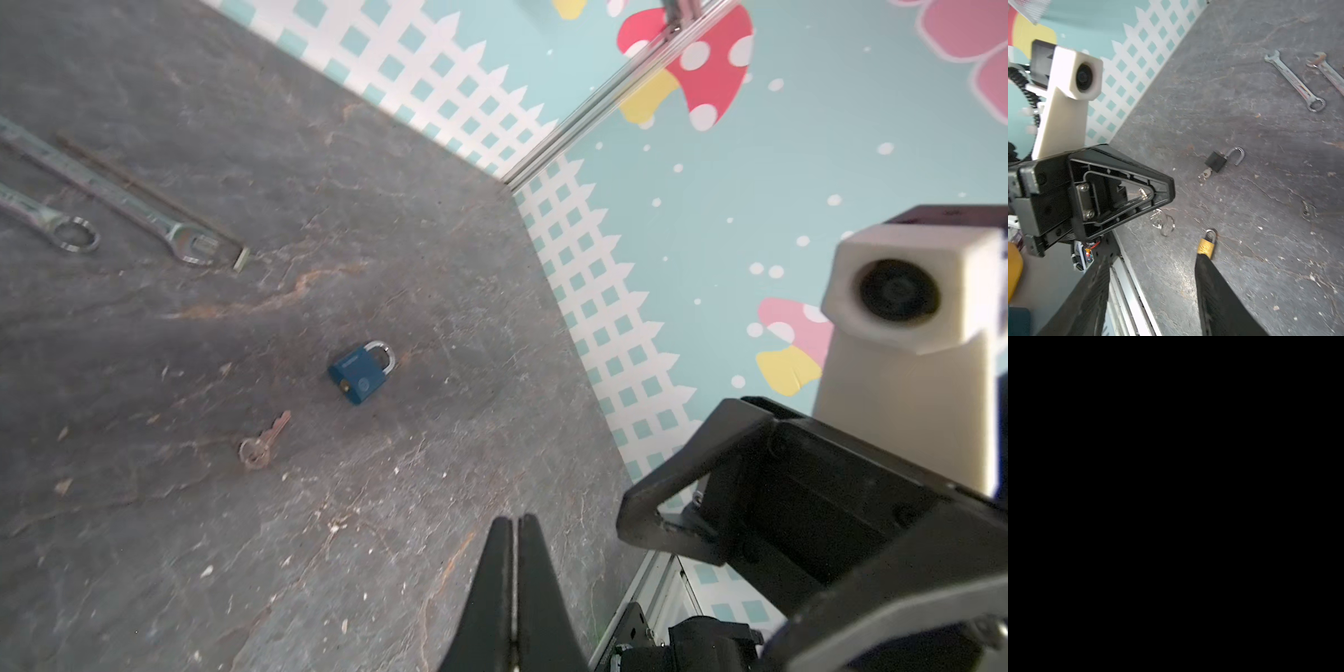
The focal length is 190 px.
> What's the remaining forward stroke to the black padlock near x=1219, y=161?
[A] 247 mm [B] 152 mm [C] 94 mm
A
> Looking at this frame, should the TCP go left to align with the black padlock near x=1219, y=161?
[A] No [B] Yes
A
